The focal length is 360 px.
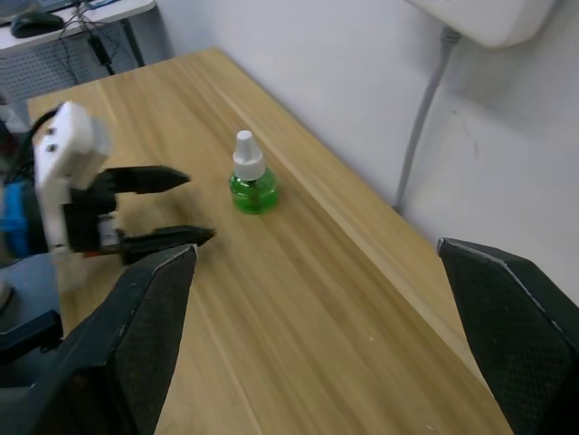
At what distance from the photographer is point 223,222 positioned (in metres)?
0.322

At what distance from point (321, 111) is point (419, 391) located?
32.0cm

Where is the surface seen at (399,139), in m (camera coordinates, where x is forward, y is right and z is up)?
(0.329, 0.103, 0.076)

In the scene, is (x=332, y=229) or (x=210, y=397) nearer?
(x=210, y=397)

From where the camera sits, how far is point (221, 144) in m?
0.397

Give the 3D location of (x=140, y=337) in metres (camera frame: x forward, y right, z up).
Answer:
(0.066, -0.028, -0.022)

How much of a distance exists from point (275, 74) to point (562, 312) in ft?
1.621

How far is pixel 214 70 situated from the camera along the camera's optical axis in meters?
0.511

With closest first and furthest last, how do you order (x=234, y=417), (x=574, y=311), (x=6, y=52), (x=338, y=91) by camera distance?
(x=574, y=311) < (x=234, y=417) < (x=338, y=91) < (x=6, y=52)

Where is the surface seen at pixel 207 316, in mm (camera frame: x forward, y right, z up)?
(262, -61, -72)

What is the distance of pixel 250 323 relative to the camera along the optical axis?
258 mm

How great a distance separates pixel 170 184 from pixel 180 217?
0.033 metres

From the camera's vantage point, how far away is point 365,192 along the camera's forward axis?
0.343 m

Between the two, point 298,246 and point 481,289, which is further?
point 298,246

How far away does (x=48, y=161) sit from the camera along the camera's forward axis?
21.8 cm

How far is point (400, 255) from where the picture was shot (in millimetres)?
296

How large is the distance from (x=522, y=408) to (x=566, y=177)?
0.199 m

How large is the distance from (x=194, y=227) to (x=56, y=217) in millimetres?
97

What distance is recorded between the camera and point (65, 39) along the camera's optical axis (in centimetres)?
91.7

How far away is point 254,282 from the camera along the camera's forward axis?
0.921 feet

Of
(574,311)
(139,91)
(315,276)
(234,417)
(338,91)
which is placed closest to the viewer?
(574,311)

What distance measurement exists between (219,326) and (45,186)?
14.8 centimetres

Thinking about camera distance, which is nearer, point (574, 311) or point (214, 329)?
point (574, 311)
